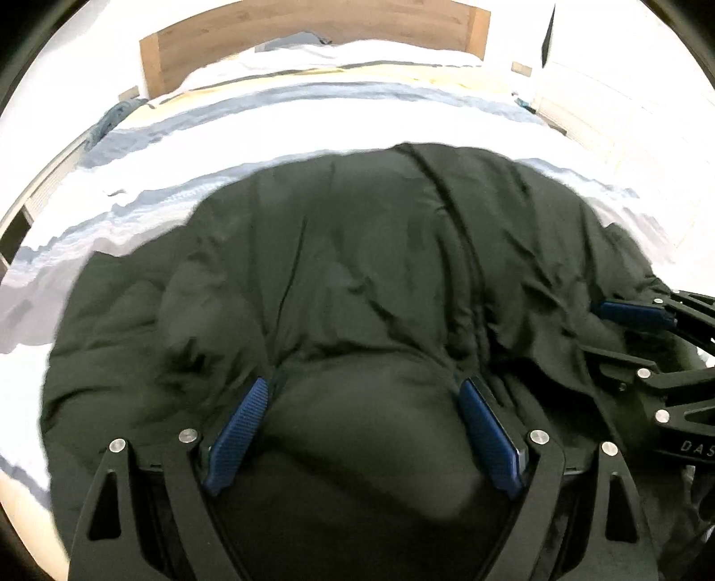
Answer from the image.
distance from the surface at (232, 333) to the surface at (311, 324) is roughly 0.04 m
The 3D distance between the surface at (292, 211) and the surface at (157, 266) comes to 0.10 m.
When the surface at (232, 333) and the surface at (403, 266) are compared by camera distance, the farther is the surface at (403, 266).
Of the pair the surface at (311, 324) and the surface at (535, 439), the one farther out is the surface at (311, 324).
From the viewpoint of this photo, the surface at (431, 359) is 0.13 m away.
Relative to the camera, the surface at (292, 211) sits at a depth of 0.14 m.
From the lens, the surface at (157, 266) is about 0.15 m away.
